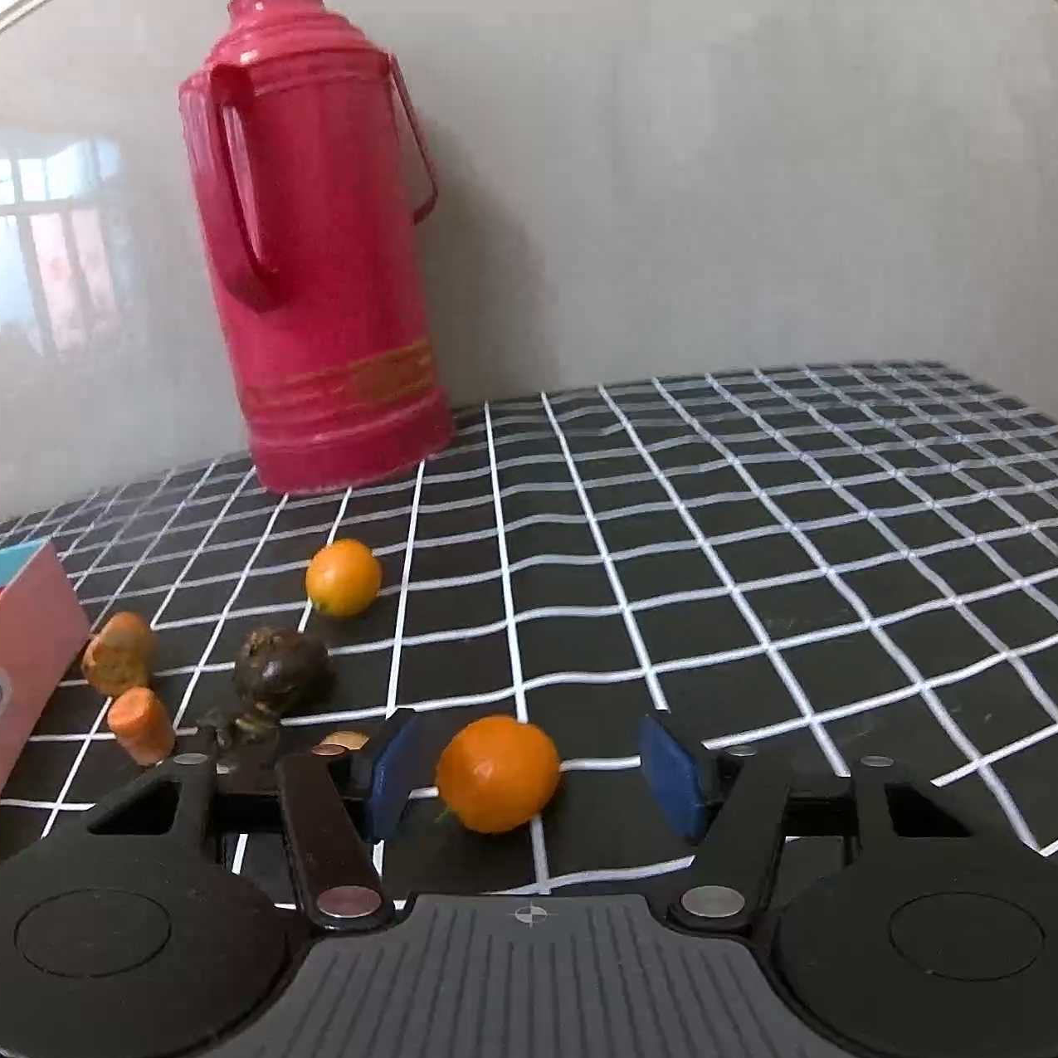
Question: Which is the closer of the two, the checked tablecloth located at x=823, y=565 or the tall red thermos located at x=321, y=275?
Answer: The checked tablecloth

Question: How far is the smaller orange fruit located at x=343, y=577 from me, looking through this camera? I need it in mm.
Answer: 247 millimetres

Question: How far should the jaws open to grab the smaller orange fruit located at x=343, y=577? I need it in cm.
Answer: 3.3 centimetres

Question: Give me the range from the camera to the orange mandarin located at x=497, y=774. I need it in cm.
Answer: 15.3 centimetres

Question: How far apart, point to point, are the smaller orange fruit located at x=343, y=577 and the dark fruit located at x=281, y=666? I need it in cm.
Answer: 5.2 centimetres

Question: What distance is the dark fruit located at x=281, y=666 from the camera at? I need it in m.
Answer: 0.207 metres

